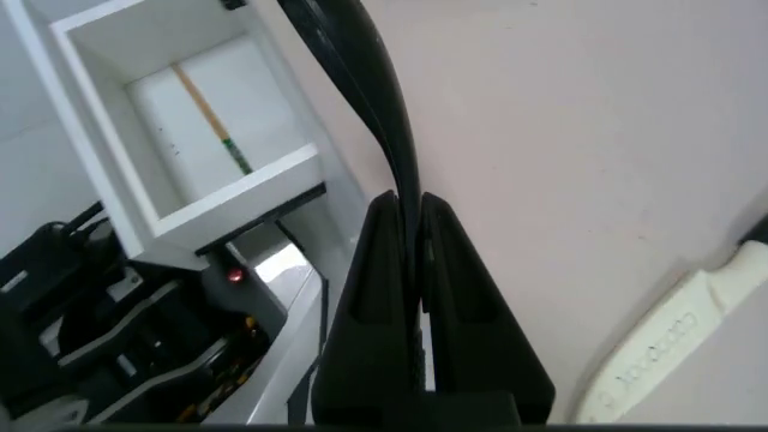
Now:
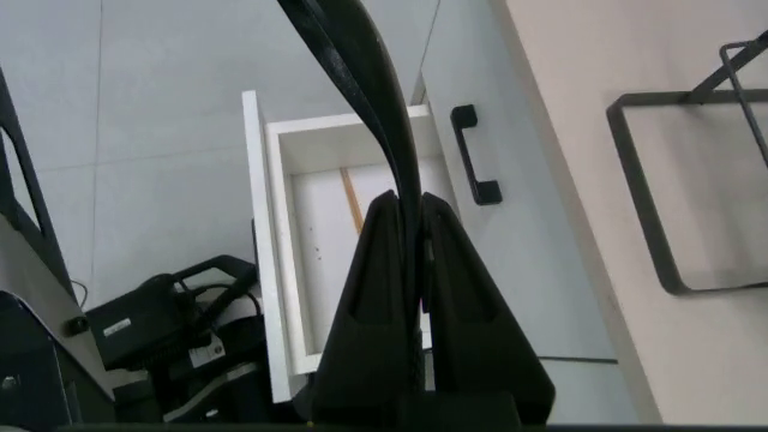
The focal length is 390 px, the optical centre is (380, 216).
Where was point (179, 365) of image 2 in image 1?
[103, 304]
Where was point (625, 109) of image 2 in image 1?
out of view
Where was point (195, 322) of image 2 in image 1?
[99, 259]
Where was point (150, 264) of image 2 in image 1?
hidden
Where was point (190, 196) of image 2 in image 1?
[72, 163]
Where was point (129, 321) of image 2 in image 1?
[25, 272]
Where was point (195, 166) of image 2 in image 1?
[65, 132]
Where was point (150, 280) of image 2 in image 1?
[36, 232]
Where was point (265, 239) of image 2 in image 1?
[78, 127]
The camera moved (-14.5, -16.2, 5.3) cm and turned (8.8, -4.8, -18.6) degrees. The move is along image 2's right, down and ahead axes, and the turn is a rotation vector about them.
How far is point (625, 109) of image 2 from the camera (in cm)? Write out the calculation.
Same point in image 1: out of view, so can't triangulate
Depth ~ 23.7 cm
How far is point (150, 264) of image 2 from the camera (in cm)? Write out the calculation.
Same point in image 1: hidden, so can't triangulate
Depth ~ 100.6 cm
